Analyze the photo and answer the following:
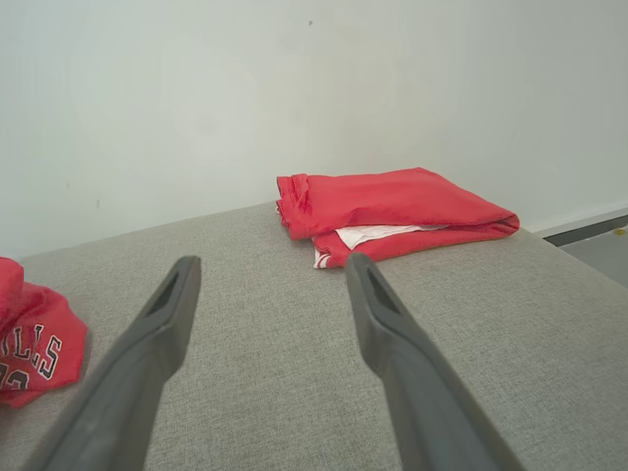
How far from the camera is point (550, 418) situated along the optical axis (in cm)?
19.1

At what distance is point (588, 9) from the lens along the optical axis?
2.164 ft

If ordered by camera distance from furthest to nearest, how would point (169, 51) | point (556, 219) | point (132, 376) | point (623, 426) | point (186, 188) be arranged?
point (556, 219) → point (186, 188) → point (169, 51) → point (623, 426) → point (132, 376)

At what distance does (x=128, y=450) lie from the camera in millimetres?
59

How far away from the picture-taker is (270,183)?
2.074ft

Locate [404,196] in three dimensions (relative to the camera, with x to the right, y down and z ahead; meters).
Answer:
(0.088, -0.038, 0.364)

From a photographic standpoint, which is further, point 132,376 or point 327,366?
point 327,366

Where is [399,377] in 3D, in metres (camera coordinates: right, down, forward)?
(0.017, 0.028, 0.072)

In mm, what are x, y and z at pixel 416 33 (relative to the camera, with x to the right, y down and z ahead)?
(161, -321, 601)

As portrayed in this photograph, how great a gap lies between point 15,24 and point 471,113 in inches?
28.13

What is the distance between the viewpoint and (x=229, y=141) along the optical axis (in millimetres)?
586

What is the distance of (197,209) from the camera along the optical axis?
613 mm

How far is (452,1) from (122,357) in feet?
2.312

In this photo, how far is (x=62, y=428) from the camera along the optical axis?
0.054 metres

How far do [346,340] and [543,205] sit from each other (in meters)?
0.756

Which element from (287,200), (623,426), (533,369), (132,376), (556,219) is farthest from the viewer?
(556,219)

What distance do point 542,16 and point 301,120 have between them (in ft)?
1.467

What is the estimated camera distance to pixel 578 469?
0.167 m

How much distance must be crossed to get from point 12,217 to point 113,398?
0.650 metres

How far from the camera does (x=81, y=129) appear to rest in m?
0.516

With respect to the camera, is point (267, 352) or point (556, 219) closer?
point (267, 352)

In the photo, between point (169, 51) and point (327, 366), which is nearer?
point (327, 366)

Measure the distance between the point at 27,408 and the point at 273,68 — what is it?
52.2cm
